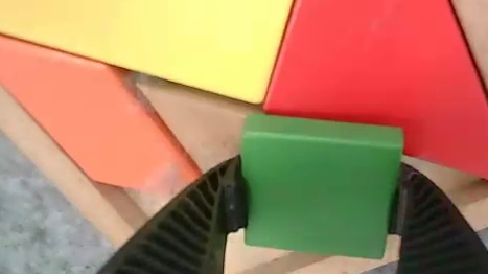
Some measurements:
### need width of the green square
A. 1.7 cm
B. 3.5 cm
C. 0.8 cm
B

### Work out how far the green square is from the camera's viewpoint.
A. 11.0 cm
B. 7.1 cm
C. 17.1 cm
A

### Tell me how far into the scene the orange parallelogram sits, measured from the camera.
A. 2.8 cm
B. 12.1 cm
C. 5.8 cm
B

